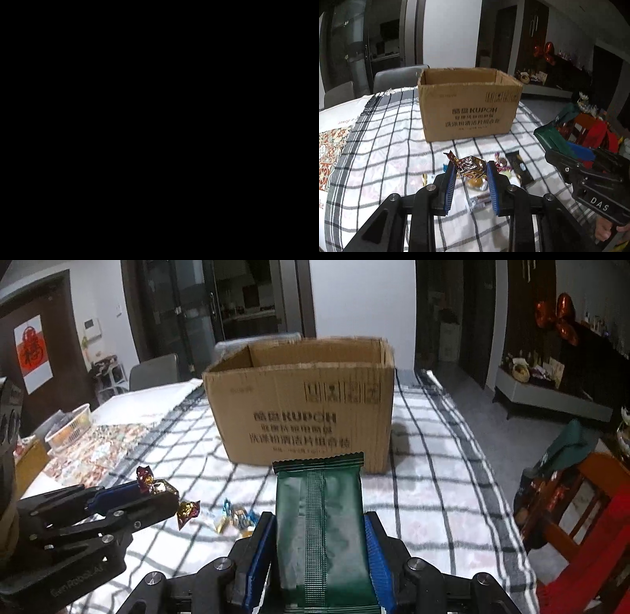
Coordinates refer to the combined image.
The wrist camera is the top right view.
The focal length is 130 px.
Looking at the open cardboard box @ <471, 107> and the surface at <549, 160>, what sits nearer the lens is the surface at <549, 160>.
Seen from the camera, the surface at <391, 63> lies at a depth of 242 cm.
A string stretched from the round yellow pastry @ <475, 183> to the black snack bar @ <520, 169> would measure 11 cm.
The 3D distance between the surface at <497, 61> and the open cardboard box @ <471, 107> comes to 322 cm.
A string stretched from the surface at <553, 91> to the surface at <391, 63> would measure 395 cm.
